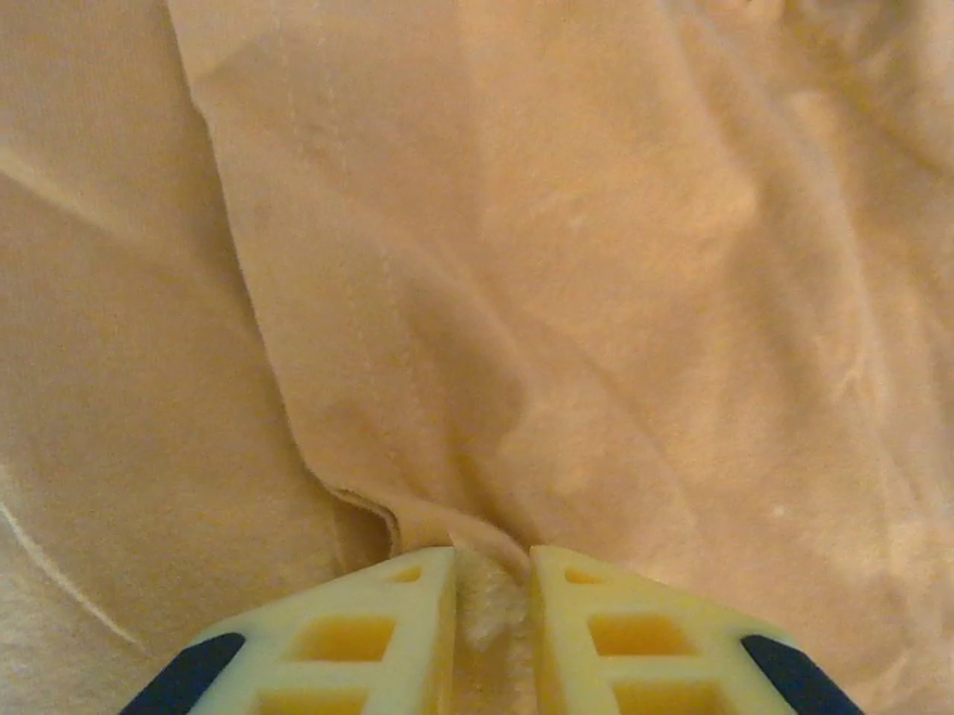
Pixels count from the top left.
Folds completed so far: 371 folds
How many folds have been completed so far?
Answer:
So far, 371 folds have been completed.
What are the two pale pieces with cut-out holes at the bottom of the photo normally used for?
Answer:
They are gripper fingers, used for grasping and picking things up.
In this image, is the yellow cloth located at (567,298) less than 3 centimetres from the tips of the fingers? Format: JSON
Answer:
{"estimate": false}
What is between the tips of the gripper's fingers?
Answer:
A fold of fabric
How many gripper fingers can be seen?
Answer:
There are two gripper fingers in view.
